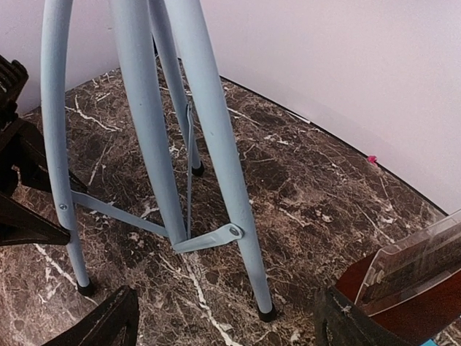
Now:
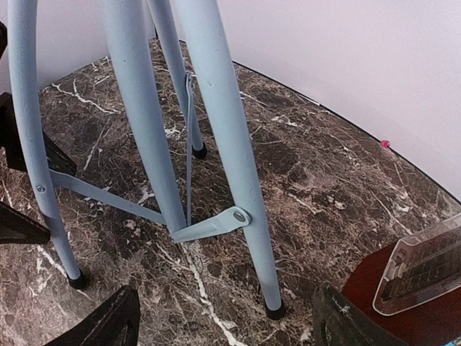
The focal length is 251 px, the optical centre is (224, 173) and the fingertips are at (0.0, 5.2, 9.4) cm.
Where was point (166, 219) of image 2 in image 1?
[169, 232]
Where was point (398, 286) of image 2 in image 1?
[377, 290]
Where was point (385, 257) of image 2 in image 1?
[366, 265]
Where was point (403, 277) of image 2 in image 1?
[382, 282]
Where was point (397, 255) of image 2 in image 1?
[377, 263]
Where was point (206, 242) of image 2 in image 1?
[204, 253]
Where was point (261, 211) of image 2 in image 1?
[252, 226]
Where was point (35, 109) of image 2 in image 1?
[62, 143]
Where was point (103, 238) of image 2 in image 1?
[109, 249]
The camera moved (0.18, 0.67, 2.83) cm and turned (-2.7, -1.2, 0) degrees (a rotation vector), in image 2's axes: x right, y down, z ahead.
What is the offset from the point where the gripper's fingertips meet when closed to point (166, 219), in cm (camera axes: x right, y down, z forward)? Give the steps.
Same point in image 1: (169, 232)
Lens distortion: small
With the camera's turn undone = (169, 232) rotated by (2.7, 1.2, 0) degrees = (175, 219)
Parallax in x = 175 - 166 = 9 px, too small to triangulate
Depth by eye ≈ 15.3 cm
Right of the camera ≈ -3.7 cm
Down from the camera ≈ 2.9 cm
Offset = (right, down, depth) - fingertips = (-3.7, 2.9, 15.3) - (0.0, 5.2, 9.4) = (-3.7, -2.3, 5.9) cm
Would closing now pinch that exact spot? no
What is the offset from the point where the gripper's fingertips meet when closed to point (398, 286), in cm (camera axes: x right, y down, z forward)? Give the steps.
Same point in image 1: (377, 290)
Lens distortion: too large to triangulate
Depth by eye ≈ 15.4 cm
Right of the camera ≈ 14.0 cm
Down from the camera ≈ 9.1 cm
Offset = (right, down, depth) - fingertips = (14.0, 9.1, 15.4) - (0.0, 5.2, 9.4) = (14.0, 3.9, 6.0) cm
Would closing now pinch that exact spot? no
